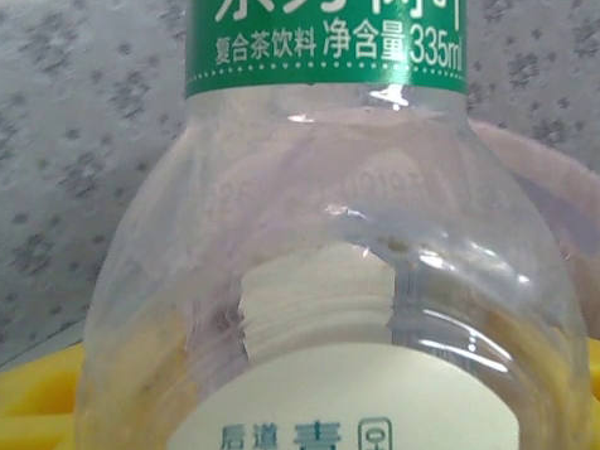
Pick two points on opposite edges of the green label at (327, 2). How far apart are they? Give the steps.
Real size ≈ 4.5 cm
Opposite edges: (192, 4), (464, 1)
Size in the image = √((464 - 192)² + (4 - 1)²) = 272 px
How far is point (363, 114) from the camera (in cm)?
7.3
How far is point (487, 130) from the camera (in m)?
0.34
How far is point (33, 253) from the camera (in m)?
0.45
